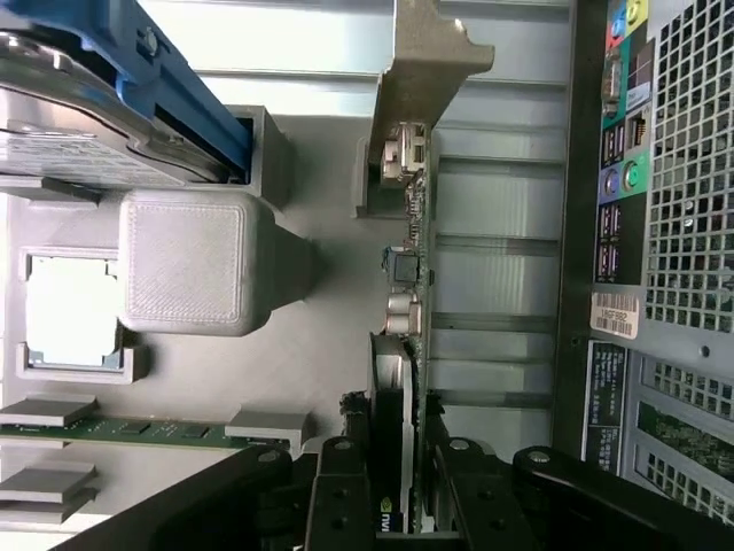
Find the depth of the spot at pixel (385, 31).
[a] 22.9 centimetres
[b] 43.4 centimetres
[a]
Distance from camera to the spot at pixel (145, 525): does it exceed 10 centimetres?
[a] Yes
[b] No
[b]
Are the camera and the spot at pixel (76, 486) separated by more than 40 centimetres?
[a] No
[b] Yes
[a]
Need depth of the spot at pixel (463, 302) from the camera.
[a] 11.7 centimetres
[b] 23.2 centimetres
[b]
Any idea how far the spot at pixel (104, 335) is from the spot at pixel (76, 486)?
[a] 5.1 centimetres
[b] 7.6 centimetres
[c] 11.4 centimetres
[b]
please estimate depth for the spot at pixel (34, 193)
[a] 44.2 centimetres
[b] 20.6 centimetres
[b]
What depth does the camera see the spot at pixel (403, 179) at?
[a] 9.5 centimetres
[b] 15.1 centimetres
[b]
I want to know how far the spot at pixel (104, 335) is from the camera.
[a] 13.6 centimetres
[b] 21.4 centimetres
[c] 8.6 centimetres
[b]
